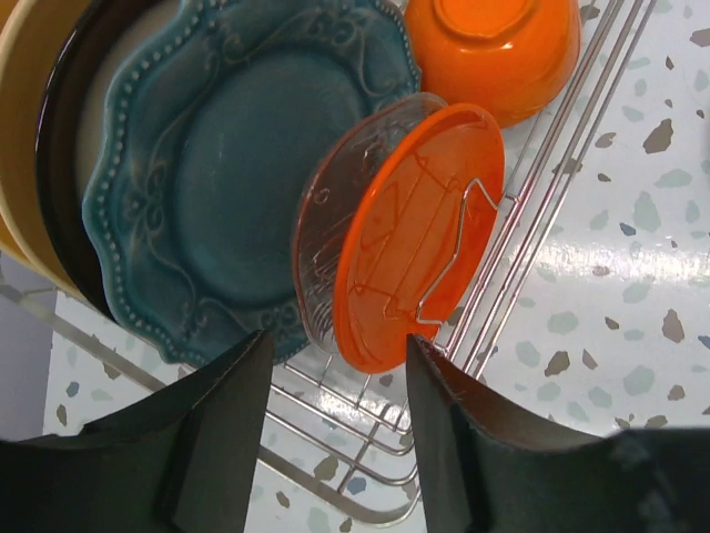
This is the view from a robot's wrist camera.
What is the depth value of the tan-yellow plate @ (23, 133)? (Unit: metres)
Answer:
It's 0.158 metres away.
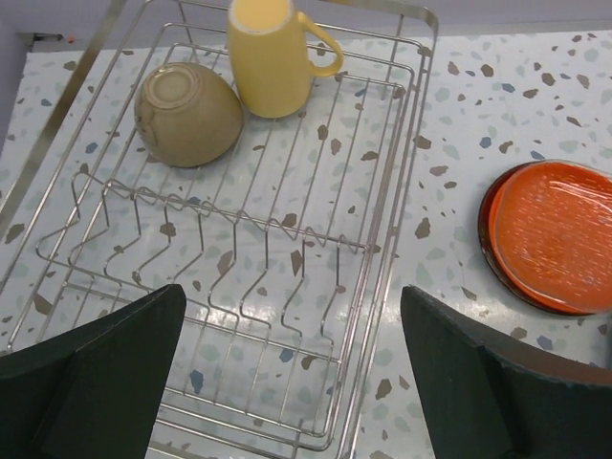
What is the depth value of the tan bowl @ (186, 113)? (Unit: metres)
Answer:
It's 0.348 metres away.
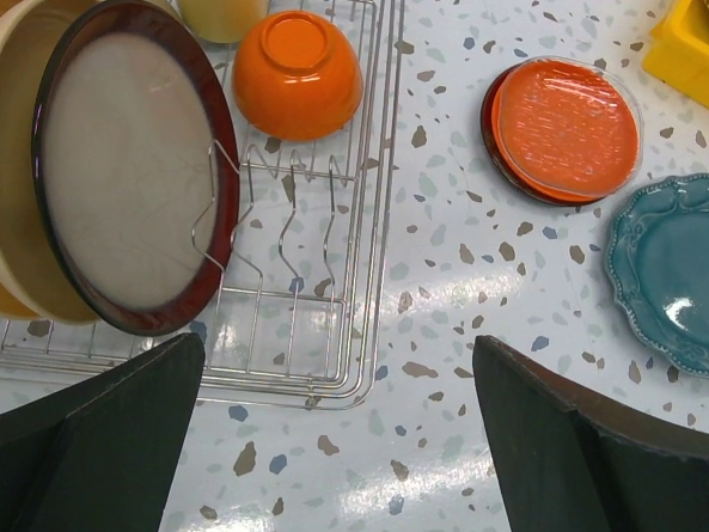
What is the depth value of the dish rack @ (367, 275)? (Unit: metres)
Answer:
It's 0.413 metres away.
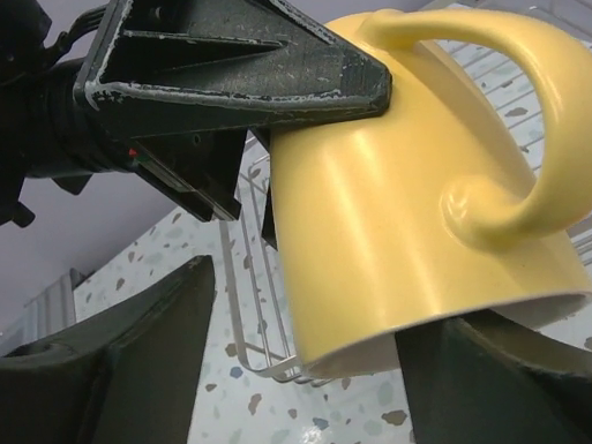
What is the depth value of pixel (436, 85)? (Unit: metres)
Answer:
It's 0.114 metres away.
